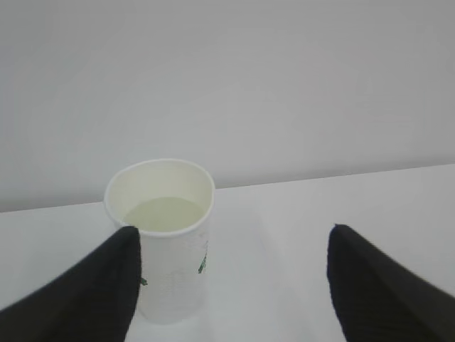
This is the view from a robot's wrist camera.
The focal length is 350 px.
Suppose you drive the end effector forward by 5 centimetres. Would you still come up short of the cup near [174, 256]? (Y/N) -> Y
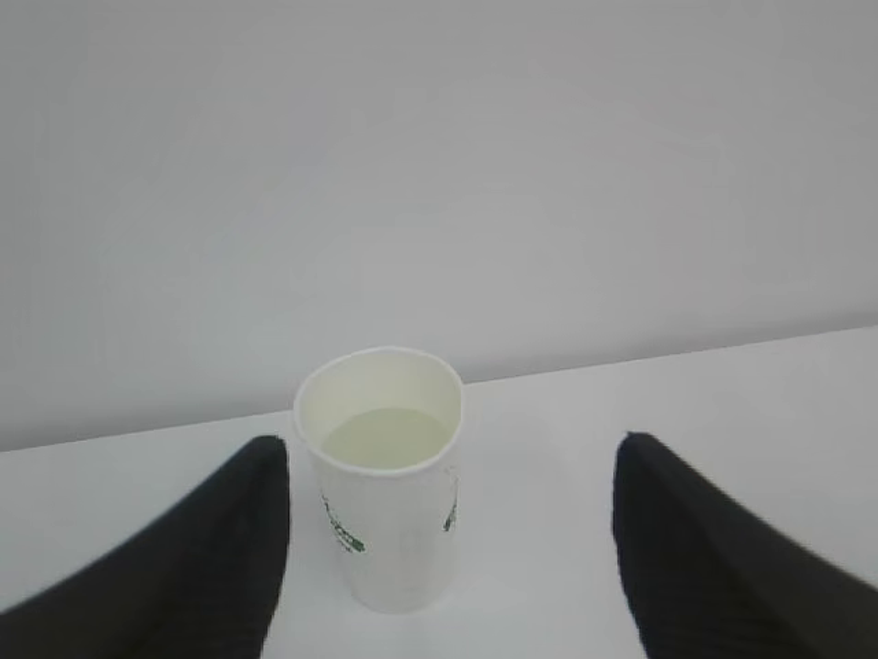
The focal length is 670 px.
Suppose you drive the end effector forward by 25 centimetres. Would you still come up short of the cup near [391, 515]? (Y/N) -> N
